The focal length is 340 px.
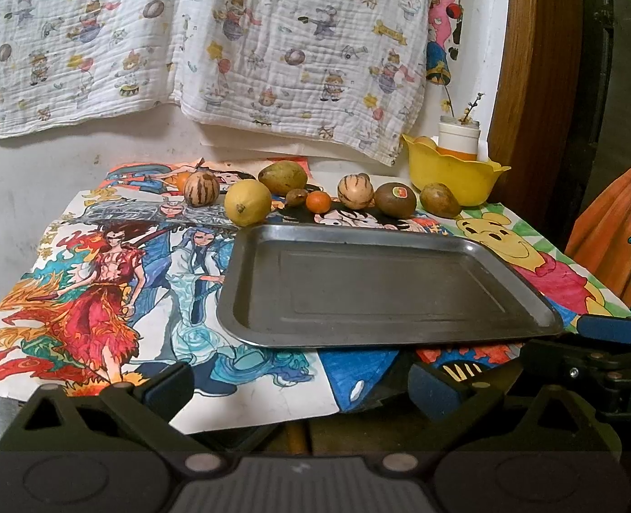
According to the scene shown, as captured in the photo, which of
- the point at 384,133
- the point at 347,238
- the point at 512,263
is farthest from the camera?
the point at 384,133

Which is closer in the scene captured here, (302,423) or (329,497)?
(329,497)

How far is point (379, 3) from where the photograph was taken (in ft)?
1.631

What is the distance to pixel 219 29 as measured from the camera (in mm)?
427

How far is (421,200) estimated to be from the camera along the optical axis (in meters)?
0.540

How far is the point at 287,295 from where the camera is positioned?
28.1 cm

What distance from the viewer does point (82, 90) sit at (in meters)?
0.435

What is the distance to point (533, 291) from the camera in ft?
0.983

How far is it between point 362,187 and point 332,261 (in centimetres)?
17.4

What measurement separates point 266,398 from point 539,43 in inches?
31.76

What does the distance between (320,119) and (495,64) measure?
0.451 meters

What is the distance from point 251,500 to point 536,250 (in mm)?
591

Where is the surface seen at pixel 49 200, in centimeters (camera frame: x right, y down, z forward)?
(-53.0, -12.6, 50.9)

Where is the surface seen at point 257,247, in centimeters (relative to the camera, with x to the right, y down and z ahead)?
(-6.1, -0.9, 34.9)

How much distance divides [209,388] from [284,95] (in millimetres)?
522

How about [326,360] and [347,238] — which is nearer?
[326,360]

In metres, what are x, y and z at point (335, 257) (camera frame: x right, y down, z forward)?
(0.021, 0.001, 0.351)

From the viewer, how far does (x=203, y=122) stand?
489mm

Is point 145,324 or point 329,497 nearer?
point 329,497

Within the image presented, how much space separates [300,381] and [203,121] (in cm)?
44.9

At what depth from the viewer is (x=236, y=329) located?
211 millimetres

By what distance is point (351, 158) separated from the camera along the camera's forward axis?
0.672 metres

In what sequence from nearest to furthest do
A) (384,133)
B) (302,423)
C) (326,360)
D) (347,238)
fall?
(302,423)
(326,360)
(347,238)
(384,133)
